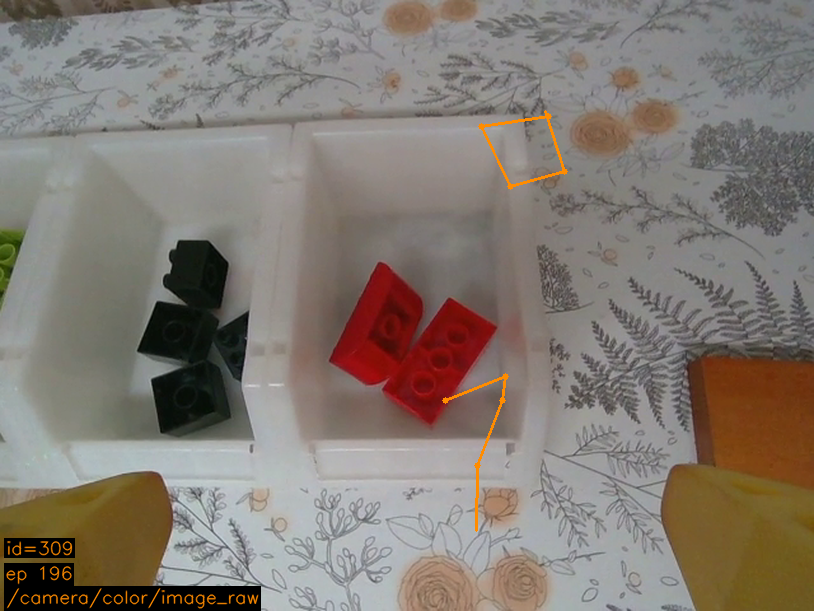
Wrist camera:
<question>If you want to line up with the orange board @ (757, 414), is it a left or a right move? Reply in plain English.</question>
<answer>Relative to the end effector, the orange board @ (757, 414) falls on the right.</answer>
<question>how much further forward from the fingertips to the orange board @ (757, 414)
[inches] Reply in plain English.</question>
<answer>The axial distance from the jaws to the orange board @ (757, 414) is 5.2 in.</answer>
